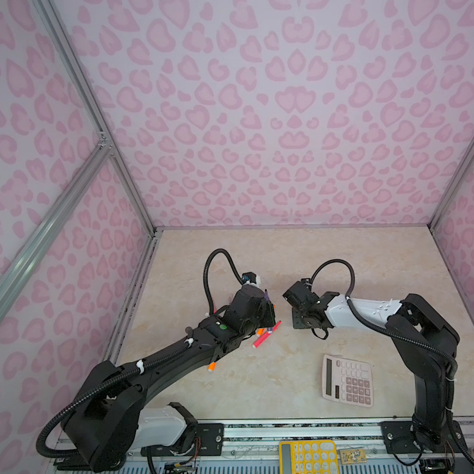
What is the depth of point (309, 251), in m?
1.166
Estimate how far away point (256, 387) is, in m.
0.833
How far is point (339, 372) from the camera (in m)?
0.836
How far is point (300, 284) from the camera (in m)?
0.773
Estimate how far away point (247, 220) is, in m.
1.252
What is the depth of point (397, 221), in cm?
125.6
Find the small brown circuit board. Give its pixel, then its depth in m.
(347, 455), 0.715 m
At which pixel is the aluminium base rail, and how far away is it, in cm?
(305, 447), 72.3 cm
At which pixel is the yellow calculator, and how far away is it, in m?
(309, 455), 0.714 m
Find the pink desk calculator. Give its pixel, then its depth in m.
(345, 380), 0.823 m
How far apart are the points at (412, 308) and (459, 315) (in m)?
0.551
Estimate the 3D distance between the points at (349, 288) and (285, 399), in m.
0.370
